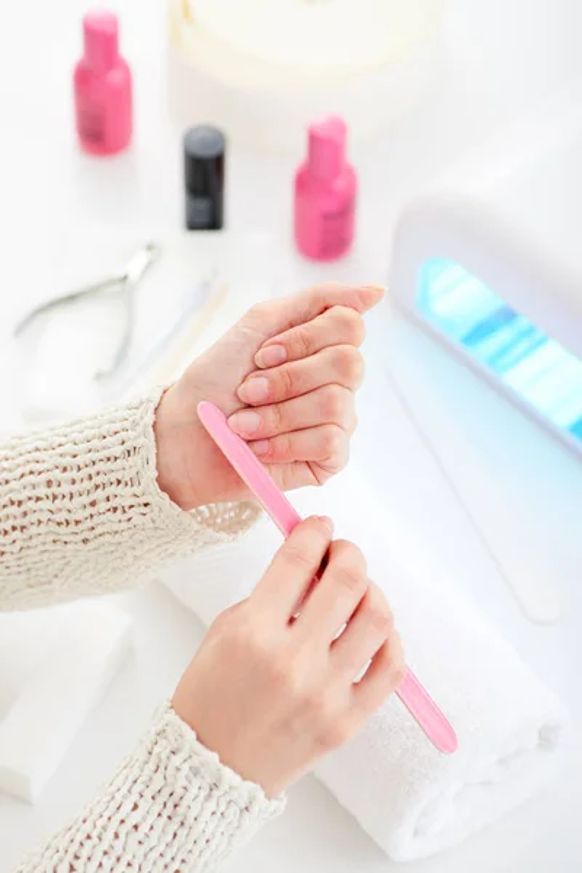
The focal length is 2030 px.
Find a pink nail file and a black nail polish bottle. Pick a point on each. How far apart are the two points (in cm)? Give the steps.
Pink nail file: at (285, 527), depth ≈ 81.0 cm
Black nail polish bottle: at (204, 178), depth ≈ 107.7 cm
Gap across the image ≈ 17.9 cm
Depth gap = 107.7 - 81.0 = 26.7 cm
Straight-line distance = sqrt(gap across the image^2 + depth gap^2) = sqrt(17.9^2 + 26.7^2) = 32.1 cm
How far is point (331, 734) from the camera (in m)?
0.778
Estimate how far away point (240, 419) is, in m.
0.847
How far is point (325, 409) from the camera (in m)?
0.848
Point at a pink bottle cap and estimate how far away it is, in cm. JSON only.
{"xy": [328, 147], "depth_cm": 106.4}
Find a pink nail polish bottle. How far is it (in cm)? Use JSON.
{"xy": [102, 88], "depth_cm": 112.8}
